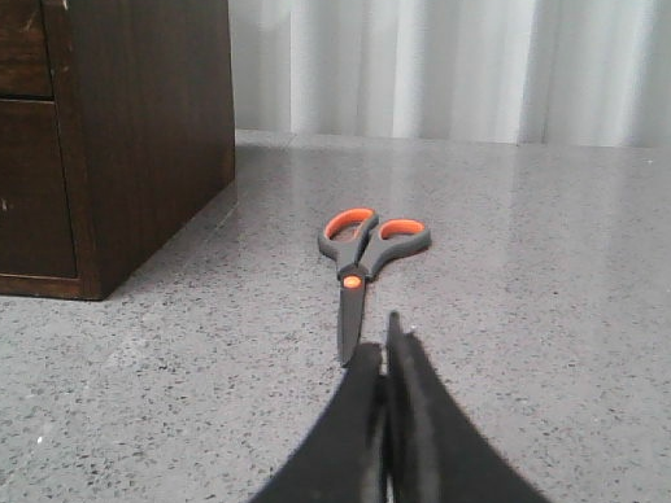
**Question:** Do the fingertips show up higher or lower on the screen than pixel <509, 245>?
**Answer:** lower

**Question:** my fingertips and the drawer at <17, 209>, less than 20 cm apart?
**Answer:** no

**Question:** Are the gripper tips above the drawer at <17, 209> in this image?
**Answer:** no

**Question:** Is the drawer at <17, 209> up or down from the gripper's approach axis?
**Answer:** down

